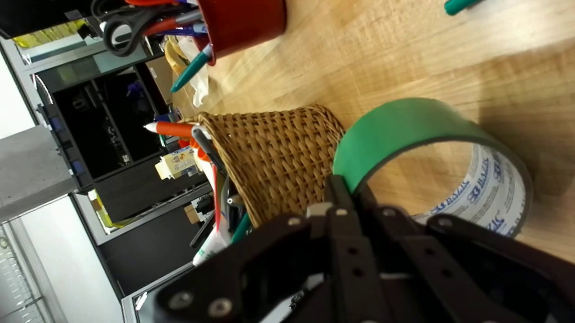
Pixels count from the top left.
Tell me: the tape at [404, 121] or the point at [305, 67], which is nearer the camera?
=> the tape at [404, 121]
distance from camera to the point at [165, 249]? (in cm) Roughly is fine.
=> about 448 centimetres
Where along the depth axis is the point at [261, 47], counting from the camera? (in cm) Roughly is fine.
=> about 41 centimetres
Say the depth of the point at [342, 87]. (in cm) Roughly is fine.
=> about 29 centimetres
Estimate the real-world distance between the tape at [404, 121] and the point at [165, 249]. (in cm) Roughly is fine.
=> about 482 centimetres
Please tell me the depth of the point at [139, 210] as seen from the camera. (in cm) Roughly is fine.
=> about 290 centimetres
